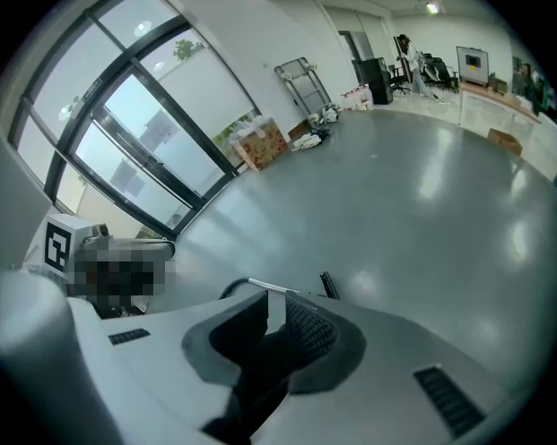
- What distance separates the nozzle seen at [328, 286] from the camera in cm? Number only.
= 59.4
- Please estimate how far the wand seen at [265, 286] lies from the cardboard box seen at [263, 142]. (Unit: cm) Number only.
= 170.2
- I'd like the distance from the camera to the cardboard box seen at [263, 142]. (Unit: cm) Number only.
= 165.9
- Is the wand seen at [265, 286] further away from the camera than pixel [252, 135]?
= No
